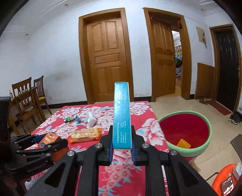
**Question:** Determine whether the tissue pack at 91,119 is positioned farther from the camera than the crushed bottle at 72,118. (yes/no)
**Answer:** No.

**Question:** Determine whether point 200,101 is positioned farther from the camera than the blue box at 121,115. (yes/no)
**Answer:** Yes.

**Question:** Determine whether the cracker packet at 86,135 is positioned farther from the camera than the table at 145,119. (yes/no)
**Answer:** No.

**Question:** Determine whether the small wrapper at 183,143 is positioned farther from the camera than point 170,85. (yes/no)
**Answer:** No.

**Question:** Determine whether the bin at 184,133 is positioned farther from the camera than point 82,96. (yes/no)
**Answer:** No.

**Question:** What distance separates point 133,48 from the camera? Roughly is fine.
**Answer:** 142 cm.

